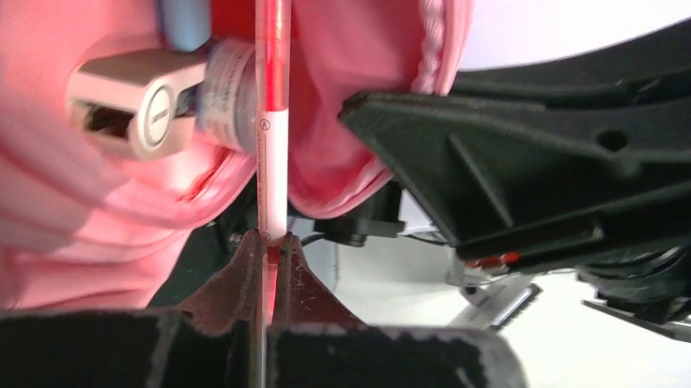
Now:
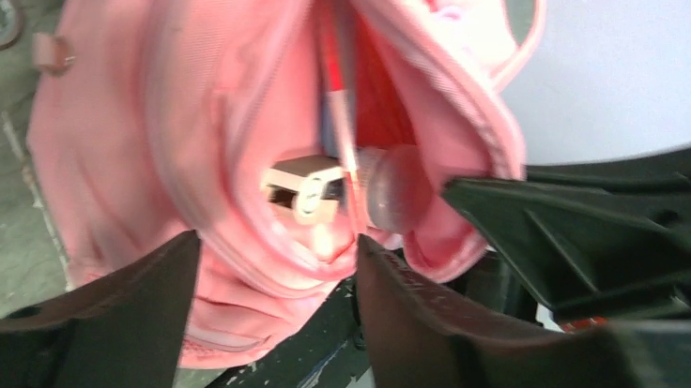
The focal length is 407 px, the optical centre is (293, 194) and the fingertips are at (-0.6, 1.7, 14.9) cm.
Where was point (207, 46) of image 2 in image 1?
out of view
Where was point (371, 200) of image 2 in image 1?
[239, 117]
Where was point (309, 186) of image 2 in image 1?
[154, 102]
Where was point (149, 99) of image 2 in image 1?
out of view
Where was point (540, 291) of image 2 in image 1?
[448, 226]
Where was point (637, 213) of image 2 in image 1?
[582, 136]
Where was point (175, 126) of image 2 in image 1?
out of view
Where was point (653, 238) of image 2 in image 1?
[591, 163]
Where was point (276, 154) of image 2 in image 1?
[82, 47]
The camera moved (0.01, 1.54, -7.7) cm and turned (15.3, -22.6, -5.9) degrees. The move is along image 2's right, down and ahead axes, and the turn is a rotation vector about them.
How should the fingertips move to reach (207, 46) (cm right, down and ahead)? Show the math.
Match in image 1: out of view, so can't triangulate
Depth by eye ≈ 15.0 cm
Right of the camera = (x − centre x) × depth / focal length = (207 − 293) × 15.0 / 407 = -3.2 cm
Down from the camera = (y − centre y) × depth / focal length = (46 − 194) × 15.0 / 407 = -5.5 cm
Offset = (right, down, depth) − fingertips = (-3.2, -5.5, 15.0) − (-0.6, 1.7, 14.9) = (-2.6, -7.2, 0.1) cm
Would closing now pinch that exact spot? no
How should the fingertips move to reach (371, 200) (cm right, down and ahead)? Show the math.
Match in image 1: (239, 117)
Lens distortion: small
Corrected for the turn = (239, 117) rotated by (-15.3, 22.6, 5.9) degrees = (405, 231)
Disparity in x = 405 − 371 = 34 px
Pixels from centre = 405 − 293 = 112 px
Depth = (focal length × move right − pixels from centre × move ahead) / disparity = (407 × 0.01 − 112 × (-7.7)) / 34 = (4.07 − (-862.4)) / 34 = 866.47 / 34 = 25.5 cm
Right of the camera = (x − centre x) × depth / focal length = (371 − 293) × 25.5 / 407 = 4.9 cm
Down from the camera = (y − centre y) × depth / focal length = (200 − 194) × 25.5 / 407 = 0.4 cm
Offset = (right, down, depth) − fingertips = (4.9, 0.4, 25.5) − (-0.6, 1.7, 14.9) = (5.5, -1.3, 10.6) cm
Would closing now pinch that exact spot? no
